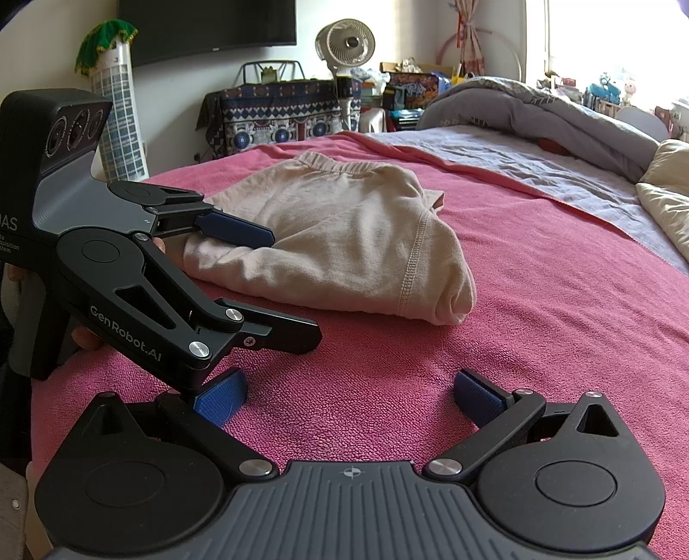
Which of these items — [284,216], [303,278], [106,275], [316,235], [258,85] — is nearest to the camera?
[106,275]

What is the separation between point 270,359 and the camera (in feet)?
0.496

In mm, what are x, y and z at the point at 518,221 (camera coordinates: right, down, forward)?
(173, -80, 296)

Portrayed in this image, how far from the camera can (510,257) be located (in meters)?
0.234

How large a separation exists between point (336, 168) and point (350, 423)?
0.266 metres

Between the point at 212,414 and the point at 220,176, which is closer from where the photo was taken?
the point at 212,414

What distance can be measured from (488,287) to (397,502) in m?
0.178

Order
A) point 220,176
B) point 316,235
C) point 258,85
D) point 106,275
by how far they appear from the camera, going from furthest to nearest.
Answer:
point 258,85 > point 220,176 > point 316,235 > point 106,275

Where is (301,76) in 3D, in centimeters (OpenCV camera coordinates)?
(-27.5, -117.0, 138.8)

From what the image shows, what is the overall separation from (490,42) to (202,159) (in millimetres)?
2143

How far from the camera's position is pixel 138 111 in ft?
3.139

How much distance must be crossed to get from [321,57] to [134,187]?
1431 mm

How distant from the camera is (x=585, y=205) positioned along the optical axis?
1.252ft

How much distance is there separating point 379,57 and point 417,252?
2.191m

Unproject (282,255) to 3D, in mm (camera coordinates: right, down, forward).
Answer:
(-44, -26, 194)

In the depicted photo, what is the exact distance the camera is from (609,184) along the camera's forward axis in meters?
0.494

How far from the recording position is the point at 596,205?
38.9 cm

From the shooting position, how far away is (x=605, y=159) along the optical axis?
23.22 inches

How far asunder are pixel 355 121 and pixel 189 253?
1578 mm

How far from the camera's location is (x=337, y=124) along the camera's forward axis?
4.669ft

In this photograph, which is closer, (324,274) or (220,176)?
(324,274)

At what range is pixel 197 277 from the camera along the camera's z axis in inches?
7.59

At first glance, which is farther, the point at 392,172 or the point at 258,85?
the point at 258,85
